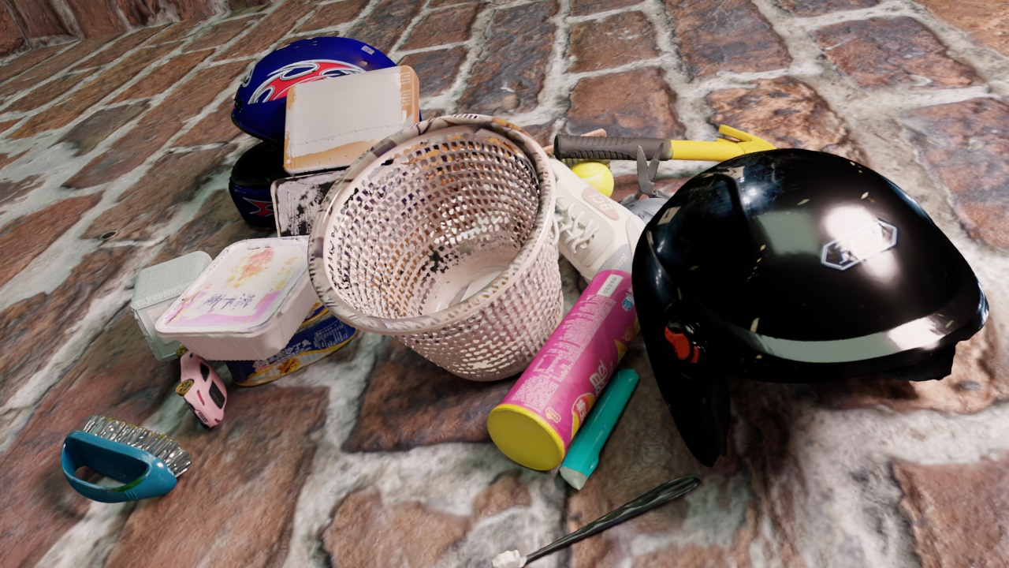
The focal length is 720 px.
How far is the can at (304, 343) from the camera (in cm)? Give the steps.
Edge pixels: (237, 384), (337, 318)
True size parallel to the image plane: about 13.5 cm
Size in pixels = sqrt((337 - 237)^2 + (384 - 318)^2) = 120 px
Distance from the camera = focal length * true size / size in pixels = 720 * 13.5 / 120 = 81.0 cm
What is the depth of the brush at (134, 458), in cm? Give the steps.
Edge pixels: (67, 436), (185, 472)
True size parallel to the image plane: about 11.7 cm
Size in pixels = sqrt((185 - 67)^2 + (472 - 436)^2) = 123 px
Distance from the camera = focal length * true size / size in pixels = 720 * 11.7 / 123 = 68.5 cm
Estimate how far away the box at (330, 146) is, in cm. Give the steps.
Edge pixels: (417, 75), (275, 219)
True size parallel to the image plane: about 25.3 cm
Size in pixels = sqrt((417 - 275)^2 + (219 - 75)^2) = 202 px
Distance from the camera = focal length * true size / size in pixels = 720 * 25.3 / 202 = 90.2 cm
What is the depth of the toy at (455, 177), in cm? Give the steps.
Edge pixels: (371, 171), (538, 178)
True size parallel to the image plane: about 22.6 cm
Size in pixels = sqrt((538 - 371)^2 + (178 - 171)^2) = 167 px
Distance from the camera = focal length * true size / size in pixels = 720 * 22.6 / 167 = 97.4 cm
